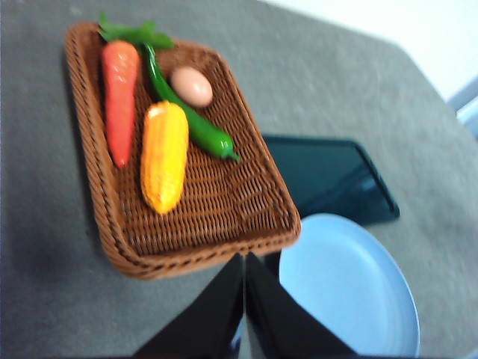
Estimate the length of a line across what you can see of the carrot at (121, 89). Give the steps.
Actual span ≈ 14.0 cm
Opposite edges: (121, 40), (121, 167)
Span in the image = 167 - 40 = 127 px
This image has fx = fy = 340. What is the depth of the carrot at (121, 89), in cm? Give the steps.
Depth = focal length · actual span / span in the image = 340 · 14.0 / 127 = 37.5 cm
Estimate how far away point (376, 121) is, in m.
0.716
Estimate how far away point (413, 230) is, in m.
0.563
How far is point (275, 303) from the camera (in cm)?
8.5
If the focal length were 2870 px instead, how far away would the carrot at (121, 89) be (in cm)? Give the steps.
Depth = focal length · actual span / span in the image = 2870 · 14.0 / 127 = 316.4 cm
